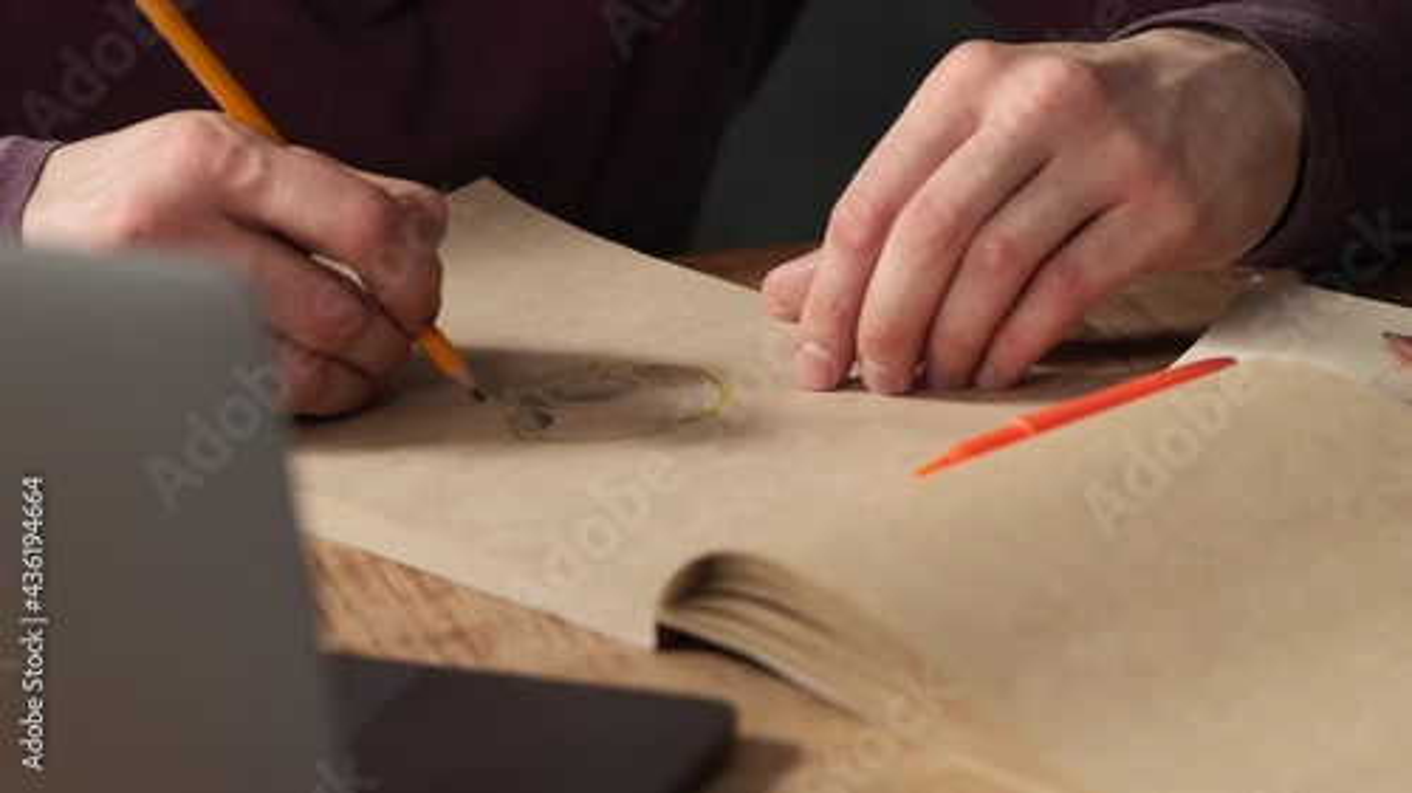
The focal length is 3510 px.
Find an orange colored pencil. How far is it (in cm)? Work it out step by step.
Location: (1068, 413)
Edges: (913, 472), (1232, 359)
Apparent span = √((1232 − 913)² + (472 − 359)²) = 338 px
Actual span ≈ 10.0 cm
Depth = focal length × actual span ÷ apparent span = 3510 × 10.0 ÷ 338 = 103.8 cm
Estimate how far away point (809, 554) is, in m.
0.92
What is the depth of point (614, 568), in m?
0.98
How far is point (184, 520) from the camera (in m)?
0.75
